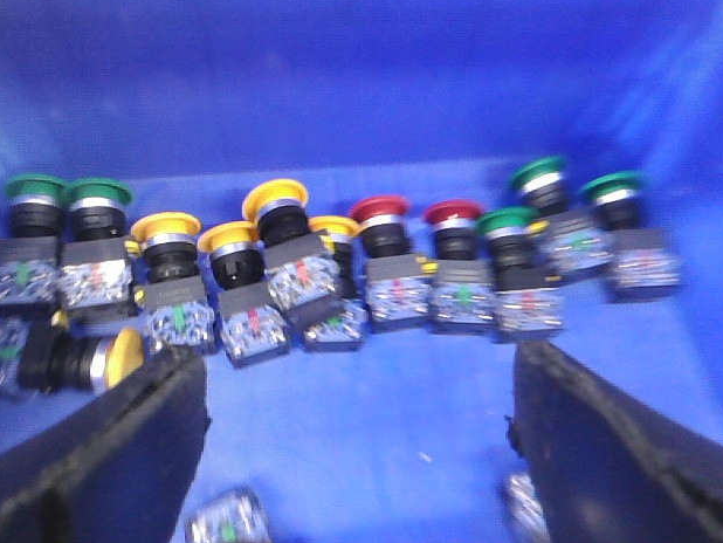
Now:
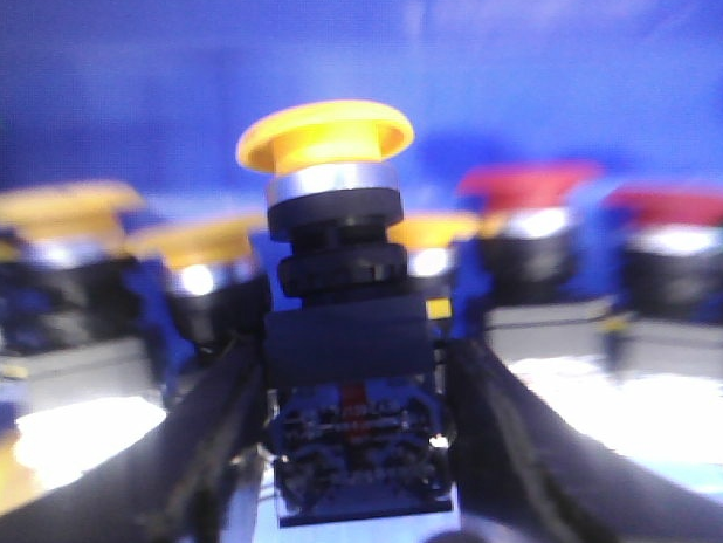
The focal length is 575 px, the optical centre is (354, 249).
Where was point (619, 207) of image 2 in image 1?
[427, 216]
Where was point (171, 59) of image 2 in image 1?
[209, 171]
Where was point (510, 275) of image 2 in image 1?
[373, 243]
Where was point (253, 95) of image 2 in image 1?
[248, 186]
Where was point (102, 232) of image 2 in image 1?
[182, 230]
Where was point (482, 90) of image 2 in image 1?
[359, 178]
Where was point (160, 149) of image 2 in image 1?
[203, 211]
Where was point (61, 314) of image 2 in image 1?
[163, 267]
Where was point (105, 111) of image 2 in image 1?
[177, 196]
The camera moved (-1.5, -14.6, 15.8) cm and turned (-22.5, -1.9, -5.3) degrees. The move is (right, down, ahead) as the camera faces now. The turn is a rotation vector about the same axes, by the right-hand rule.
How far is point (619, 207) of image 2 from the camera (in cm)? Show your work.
Match in image 1: (427, 216)
Lens distortion: small
Without the rotation = (427, 216) rotated by (22.5, 1.9, 5.3) degrees = (470, -20)
Parallax in y = -20 - 207 = -227 px
Pixels from centre = -20 - 249 = -269 px
Depth = (focal length * move down - pixels from centre * move ahead) / parallax = (575 * (-14.6) - (-269) * 15.8) / (-227) = (-8395 - (-4250.2)) / (-227) = -4144.8 / (-227) = 18.3 cm
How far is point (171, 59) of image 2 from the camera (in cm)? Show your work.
Match in image 1: (209, 171)
Lens distortion: small
Without the rotation = (209, 171) rotated by (22.5, 1.9, 5.3) degrees = (229, -99)
Parallax in y = -99 - 59 = -158 px
Pixels from centre = -99 - 249 = -348 px
Depth = (focal length * move down - pixels from centre * move ahead) / parallax = (575 * (-14.6) - (-348) * 15.8) / (-158) = (-8395 - (-5498.4)) / (-158) = -2896.6 / (-158) = 18.3 cm
